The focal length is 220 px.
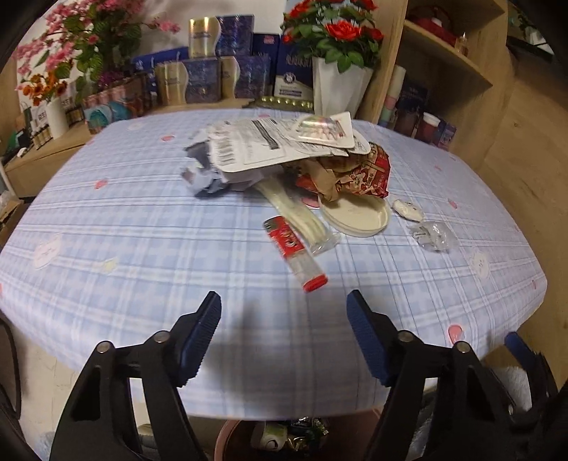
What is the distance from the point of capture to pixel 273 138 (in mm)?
201

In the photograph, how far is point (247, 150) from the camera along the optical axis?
0.18 meters

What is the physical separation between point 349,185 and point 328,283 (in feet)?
0.37

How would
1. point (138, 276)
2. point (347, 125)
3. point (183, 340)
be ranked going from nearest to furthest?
point (183, 340), point (138, 276), point (347, 125)

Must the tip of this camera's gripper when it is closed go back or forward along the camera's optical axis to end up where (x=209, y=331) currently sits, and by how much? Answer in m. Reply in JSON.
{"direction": "back", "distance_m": 0.039}

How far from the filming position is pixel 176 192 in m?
0.25

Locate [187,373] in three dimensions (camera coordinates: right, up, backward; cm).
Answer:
(-3.4, -5.0, -6.2)

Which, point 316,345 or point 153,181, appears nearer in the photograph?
point 316,345

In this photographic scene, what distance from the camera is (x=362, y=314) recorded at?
90mm

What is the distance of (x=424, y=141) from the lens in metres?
0.59

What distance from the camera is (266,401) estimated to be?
0.12 m

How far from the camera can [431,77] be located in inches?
23.61

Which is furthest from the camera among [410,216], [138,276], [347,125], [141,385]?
[410,216]

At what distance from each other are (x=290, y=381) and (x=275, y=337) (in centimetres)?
3.7

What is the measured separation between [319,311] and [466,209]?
0.39m

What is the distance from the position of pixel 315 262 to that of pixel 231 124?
0.17 metres

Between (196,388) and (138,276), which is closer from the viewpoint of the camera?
(196,388)

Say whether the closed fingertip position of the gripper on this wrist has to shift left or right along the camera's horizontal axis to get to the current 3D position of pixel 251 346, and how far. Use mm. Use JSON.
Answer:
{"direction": "left", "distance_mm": 23}

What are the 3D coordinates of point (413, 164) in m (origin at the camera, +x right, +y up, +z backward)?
(0.286, 0.157, -0.400)

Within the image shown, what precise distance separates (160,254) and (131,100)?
2.052 ft

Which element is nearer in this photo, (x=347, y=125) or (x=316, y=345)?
(x=316, y=345)

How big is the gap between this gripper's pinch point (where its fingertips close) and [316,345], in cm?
6.0

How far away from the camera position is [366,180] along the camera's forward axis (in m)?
0.24

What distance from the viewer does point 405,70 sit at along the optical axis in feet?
1.39

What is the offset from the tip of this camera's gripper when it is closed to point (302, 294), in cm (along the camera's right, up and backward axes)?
(1.7, -1.5, -5.0)

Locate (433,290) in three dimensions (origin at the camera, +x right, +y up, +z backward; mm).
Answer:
(166, -60, -194)

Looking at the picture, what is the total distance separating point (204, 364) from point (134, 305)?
0.08 m
